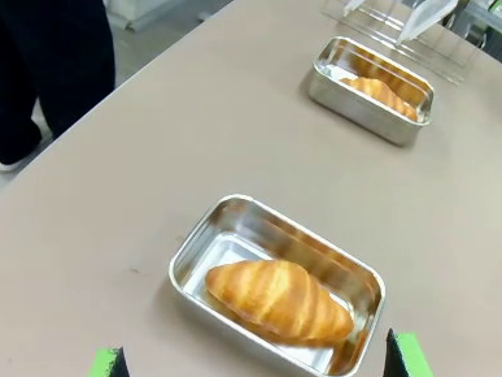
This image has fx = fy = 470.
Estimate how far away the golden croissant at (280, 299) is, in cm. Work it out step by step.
Actual span ≈ 12.8 cm
Opposite edges: (229, 265), (340, 340)
Apparent span = √((340 − 229)² + (340 − 265)²) = 134 px
Distance = focal length × actual span / apparent span = 470 × 12.8 / 134 = 44.9 cm
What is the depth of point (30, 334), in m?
0.383
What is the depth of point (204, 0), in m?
2.550
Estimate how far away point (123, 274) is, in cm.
44.2
